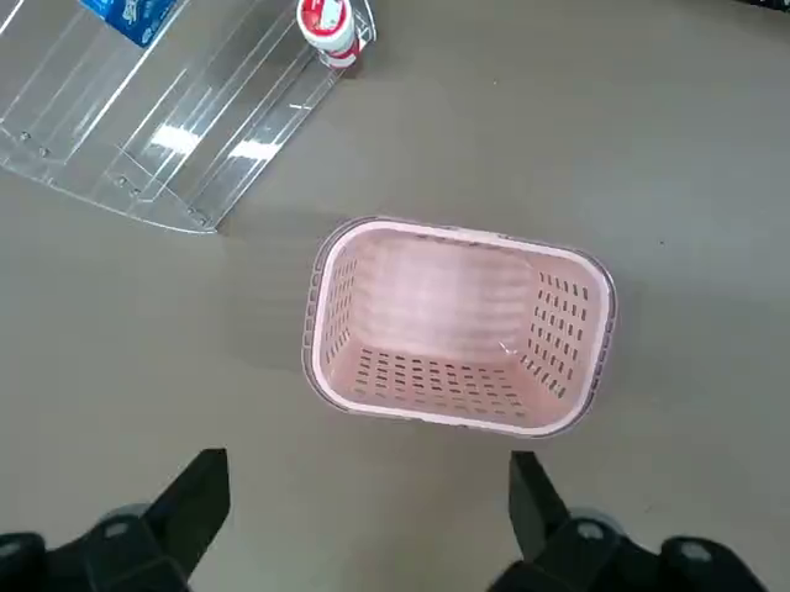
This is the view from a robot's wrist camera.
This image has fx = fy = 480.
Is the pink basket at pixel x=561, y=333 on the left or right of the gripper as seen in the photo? Right for the pink basket at pixel x=561, y=333.
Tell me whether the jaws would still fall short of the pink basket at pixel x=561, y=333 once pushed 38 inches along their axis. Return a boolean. false
